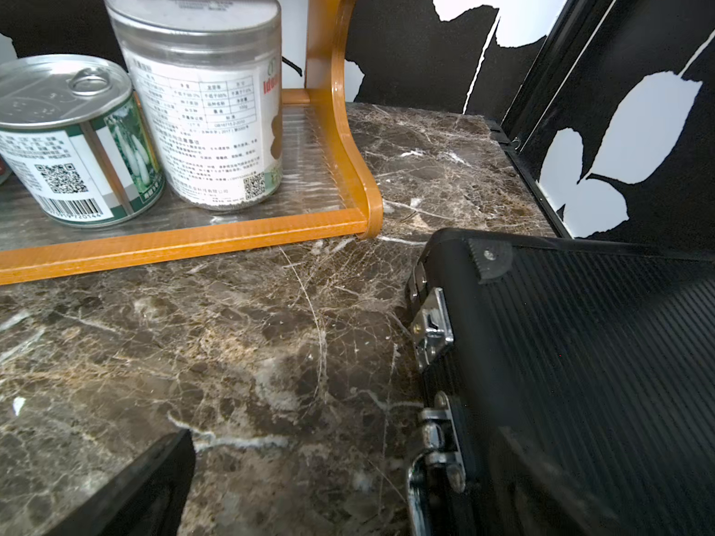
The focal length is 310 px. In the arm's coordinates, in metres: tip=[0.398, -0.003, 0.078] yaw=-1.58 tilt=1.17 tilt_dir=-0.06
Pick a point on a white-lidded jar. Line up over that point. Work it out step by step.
White-lidded jar: pixel (199, 36)
Going straight down, the gripper lands at: (324, 481)
Offset right in the image ~ -0.069 m
Offset up in the image ~ 0.141 m
Image right, in the arm's axes = (cos(yaw), sin(yaw)) = (cos(-1.58), sin(-1.58)) = (-0.009, -1.000)
Image up, in the arm's axes = (-sin(yaw), cos(yaw)) = (1.000, -0.009)
Move = offset right * image right + offset up * image up = -0.069 * (-0.009, -1.000) + 0.141 * (1.000, -0.009) = (0.142, 0.068) m
Goal = tip + move = (0.398, -0.003) + (0.142, 0.068) = (0.540, 0.065) m
Distance to move = sqrt(0.142**2 + 0.068**2) = 0.157 m
Already lined up (within 0.02 m)? 0.157 >= 0.02, so no
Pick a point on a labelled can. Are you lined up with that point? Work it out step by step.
Labelled can: pixel (53, 108)
Going straight down, the gripper lands at: (324, 481)
Offset right in the image ~ -0.148 m
Offset up in the image ~ 0.136 m
Image right, in the arm's axes = (cos(yaw), sin(yaw)) = (cos(-1.58), sin(-1.58)) = (-0.009, -1.000)
Image up, in the arm's axes = (-sin(yaw), cos(yaw)) = (1.000, -0.009)
Move = offset right * image right + offset up * image up = -0.148 * (-0.009, -1.000) + 0.136 * (1.000, -0.009) = (0.137, 0.147) m
Goal = tip + move = (0.398, -0.003) + (0.137, 0.147) = (0.535, 0.144) m
Distance to move = sqrt(0.137**2 + 0.147**2) = 0.201 m
Lined up (within 0.02 m)? 0.201 >= 0.02, so no
